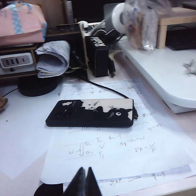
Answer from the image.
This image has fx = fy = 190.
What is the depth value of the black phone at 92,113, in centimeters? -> 36.0cm
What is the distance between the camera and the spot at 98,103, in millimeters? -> 386mm
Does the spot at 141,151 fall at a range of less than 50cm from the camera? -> Yep
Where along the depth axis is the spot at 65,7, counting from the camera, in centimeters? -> 59.9cm
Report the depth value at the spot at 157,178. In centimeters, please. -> 24.8cm
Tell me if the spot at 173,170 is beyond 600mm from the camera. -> Nope
